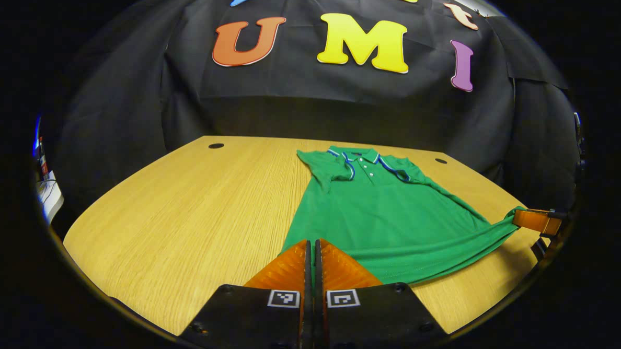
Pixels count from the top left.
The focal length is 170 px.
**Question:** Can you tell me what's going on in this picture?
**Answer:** A green collared shirt lies on a wooden table, with an orange-fingered gripper in front and another at the right holding its edge, against a black backdrop with colorful letters.

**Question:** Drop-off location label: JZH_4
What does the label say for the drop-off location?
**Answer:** The drop-off location label is JZH_4.

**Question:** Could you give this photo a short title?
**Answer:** Robot grippers with a green shirt

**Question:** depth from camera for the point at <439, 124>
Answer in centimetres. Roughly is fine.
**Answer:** Approx. 57 cm

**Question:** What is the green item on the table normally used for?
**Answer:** Wearing on the upper body

